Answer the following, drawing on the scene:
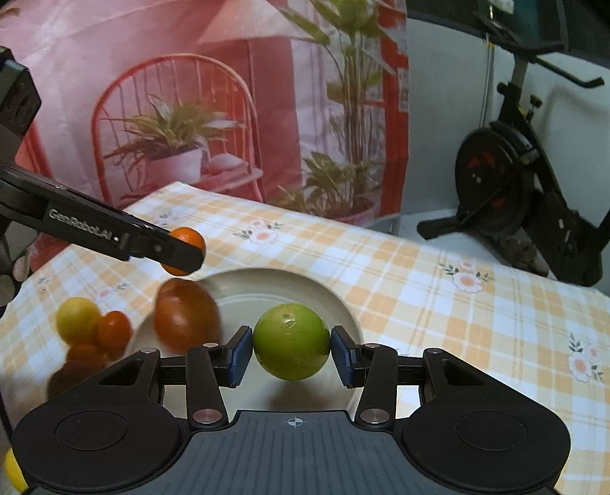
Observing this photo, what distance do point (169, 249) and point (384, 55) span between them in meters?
0.837

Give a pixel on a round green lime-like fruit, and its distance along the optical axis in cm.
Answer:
(292, 341), 12.8 cm

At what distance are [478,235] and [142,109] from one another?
55.79 inches

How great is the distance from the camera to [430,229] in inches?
46.98

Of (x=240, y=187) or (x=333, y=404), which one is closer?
(x=333, y=404)

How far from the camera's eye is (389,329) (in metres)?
0.244

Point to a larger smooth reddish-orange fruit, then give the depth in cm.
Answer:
(185,314), 20.8 cm

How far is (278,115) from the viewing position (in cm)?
65.5

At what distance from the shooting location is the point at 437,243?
116.1 cm

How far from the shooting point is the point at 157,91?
505 millimetres

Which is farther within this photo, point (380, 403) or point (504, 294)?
point (504, 294)

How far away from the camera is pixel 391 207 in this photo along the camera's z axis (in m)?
0.961

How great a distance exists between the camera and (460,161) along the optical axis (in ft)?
3.607

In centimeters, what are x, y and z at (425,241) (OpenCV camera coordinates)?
(59.8, -10.9, 117.9)

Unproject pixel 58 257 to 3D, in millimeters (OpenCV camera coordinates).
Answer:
(-447, -16, 407)

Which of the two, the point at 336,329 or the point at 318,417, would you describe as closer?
the point at 318,417

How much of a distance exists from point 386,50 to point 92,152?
842 mm

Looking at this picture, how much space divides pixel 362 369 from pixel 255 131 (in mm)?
692

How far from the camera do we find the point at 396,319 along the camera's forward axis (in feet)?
0.827
